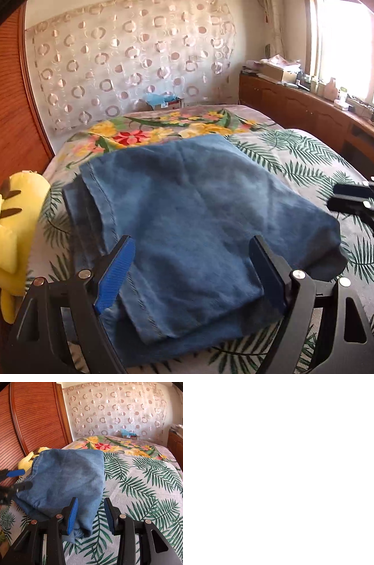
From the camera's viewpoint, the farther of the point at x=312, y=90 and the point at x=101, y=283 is the point at x=312, y=90.
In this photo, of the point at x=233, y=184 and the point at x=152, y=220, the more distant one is the point at x=233, y=184.
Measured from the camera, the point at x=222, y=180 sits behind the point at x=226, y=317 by 0.10 m.
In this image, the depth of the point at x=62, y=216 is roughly 0.23 m.
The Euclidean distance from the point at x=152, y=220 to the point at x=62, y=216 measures 0.17 m.
